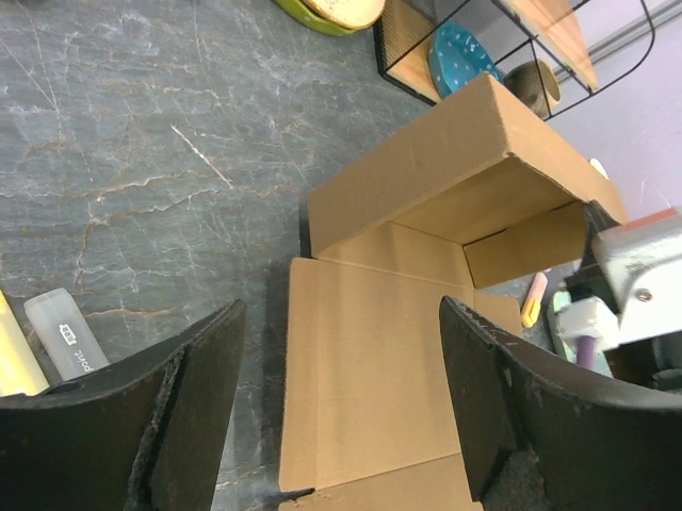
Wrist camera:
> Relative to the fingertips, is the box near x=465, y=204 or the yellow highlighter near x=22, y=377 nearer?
The yellow highlighter.
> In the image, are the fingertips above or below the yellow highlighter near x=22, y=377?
Above.
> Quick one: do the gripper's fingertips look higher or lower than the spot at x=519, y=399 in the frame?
Higher.
